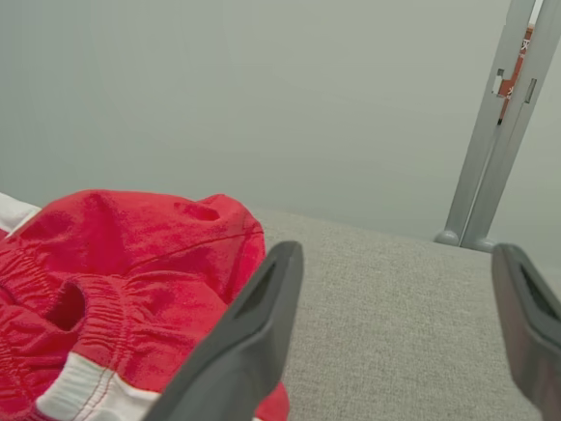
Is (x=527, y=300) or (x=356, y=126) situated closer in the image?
(x=527, y=300)

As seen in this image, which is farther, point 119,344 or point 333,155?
point 333,155

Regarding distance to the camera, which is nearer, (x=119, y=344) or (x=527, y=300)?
(x=527, y=300)

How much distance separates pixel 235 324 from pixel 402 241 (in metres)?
0.38

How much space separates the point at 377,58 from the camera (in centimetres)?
65.4

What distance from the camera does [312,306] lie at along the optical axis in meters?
0.32

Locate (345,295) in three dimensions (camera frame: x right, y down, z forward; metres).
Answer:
(0.046, 0.061, 0.335)

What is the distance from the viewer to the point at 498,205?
27.41 inches

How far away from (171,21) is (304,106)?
0.21 meters

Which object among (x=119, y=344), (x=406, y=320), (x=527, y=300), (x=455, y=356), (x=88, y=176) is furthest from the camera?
(x=88, y=176)

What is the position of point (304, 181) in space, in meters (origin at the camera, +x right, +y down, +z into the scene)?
(0.039, -0.046, 0.755)

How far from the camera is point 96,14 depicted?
2.368ft

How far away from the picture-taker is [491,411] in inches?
9.63

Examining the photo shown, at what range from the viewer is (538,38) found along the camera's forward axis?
1.936 feet

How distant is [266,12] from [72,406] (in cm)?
59.5

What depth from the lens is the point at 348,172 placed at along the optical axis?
733mm

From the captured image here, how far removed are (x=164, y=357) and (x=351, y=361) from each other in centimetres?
12.5

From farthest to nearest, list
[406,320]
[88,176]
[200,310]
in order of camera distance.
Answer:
1. [88,176]
2. [406,320]
3. [200,310]

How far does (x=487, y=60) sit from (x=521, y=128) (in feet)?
0.37

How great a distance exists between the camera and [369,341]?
0.956ft

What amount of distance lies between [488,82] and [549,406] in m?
0.65

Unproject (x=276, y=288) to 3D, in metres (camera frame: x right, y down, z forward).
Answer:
(-0.001, 0.015, 0.093)

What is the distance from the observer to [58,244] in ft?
0.85
